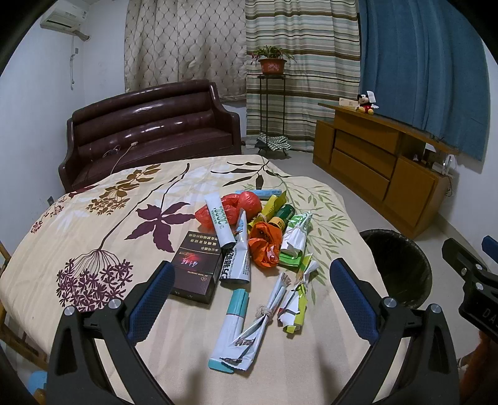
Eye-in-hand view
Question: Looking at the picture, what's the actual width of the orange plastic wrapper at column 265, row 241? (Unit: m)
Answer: 0.038

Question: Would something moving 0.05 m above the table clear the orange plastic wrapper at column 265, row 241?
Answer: Yes

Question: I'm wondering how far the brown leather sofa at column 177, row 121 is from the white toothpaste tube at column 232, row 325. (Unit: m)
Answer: 2.216

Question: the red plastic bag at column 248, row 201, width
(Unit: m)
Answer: 0.039

